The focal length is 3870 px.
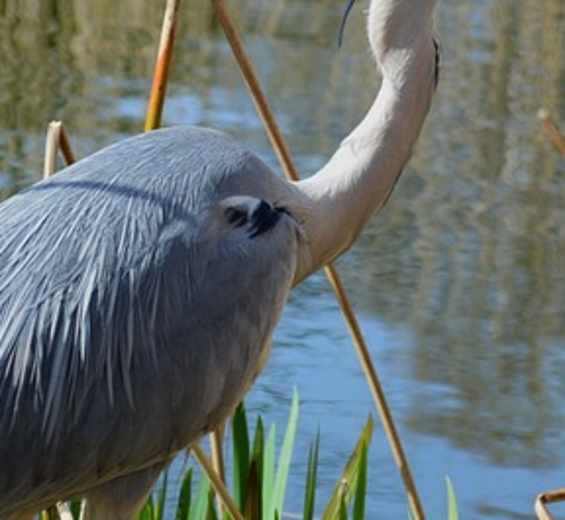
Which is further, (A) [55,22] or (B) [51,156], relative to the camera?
(A) [55,22]

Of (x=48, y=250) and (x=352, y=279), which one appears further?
(x=352, y=279)

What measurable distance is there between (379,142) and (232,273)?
2.42 feet

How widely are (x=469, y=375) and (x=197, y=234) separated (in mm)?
5135

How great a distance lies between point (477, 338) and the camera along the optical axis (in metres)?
11.7

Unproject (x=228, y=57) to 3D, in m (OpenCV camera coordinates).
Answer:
(-0.24, -0.90, 17.31)

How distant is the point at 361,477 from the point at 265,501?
10.5 inches

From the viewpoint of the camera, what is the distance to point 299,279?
7081 mm

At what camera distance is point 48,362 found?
5.89 meters

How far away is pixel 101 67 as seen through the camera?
16934mm

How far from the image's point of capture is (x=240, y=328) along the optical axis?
6265 mm

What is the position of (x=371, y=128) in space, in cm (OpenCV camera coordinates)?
(16, -23, 690)

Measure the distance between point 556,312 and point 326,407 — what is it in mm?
1791

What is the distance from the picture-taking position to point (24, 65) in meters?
17.0

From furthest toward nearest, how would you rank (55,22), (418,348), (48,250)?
(55,22), (418,348), (48,250)

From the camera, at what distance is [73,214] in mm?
6069

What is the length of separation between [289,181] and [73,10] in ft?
39.9

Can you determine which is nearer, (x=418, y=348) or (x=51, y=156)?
(x=51, y=156)

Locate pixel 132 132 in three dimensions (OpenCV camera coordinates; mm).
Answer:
(-562, -477, 14466)

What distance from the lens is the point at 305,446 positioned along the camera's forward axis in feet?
33.1

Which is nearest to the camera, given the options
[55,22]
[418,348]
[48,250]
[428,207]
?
[48,250]

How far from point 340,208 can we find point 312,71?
999 cm

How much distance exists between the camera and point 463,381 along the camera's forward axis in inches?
439
